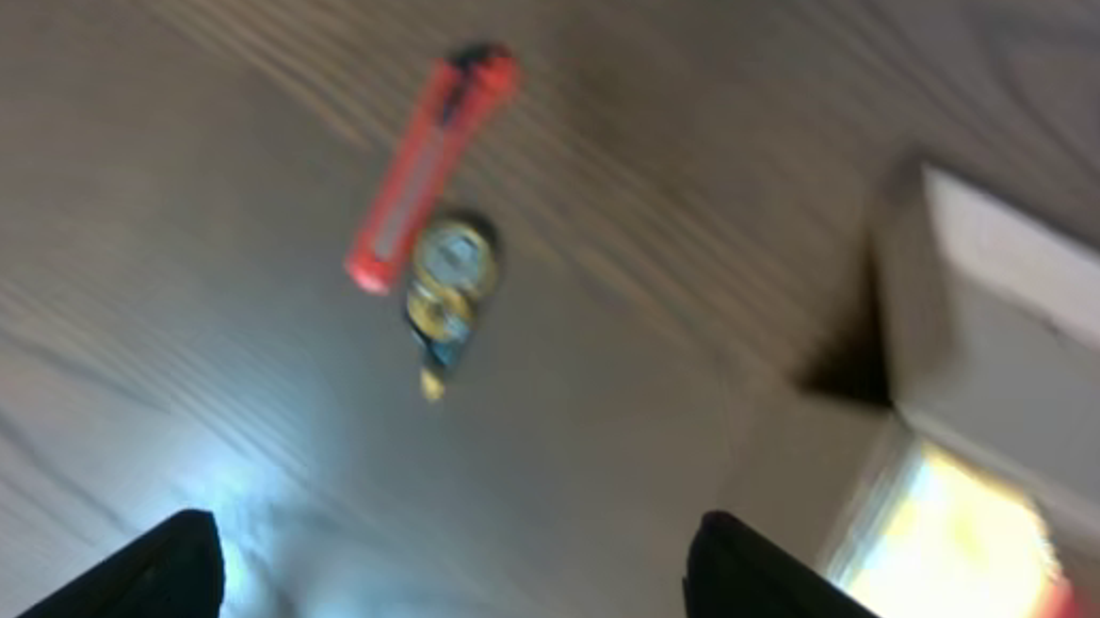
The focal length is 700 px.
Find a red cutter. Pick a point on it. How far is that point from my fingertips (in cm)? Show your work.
Where the fingertips would meet: pixel (441, 551), depth ≈ 9.5 cm
Red cutter: pixel (474, 79), depth ≈ 37.9 cm
Forward = object depth − fingertip depth = 37.9 − 9.5 = 28.4 cm
Right of the fingertips ≈ 1.5 cm
Down from the fingertips ≈ -15.8 cm
Total distance = √(forward² + right² + down²) = √(28.4² + 1.5² + (-15.8)²) = 32.5 cm
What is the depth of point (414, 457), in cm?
39.4
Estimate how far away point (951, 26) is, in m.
0.39
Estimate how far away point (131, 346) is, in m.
0.39
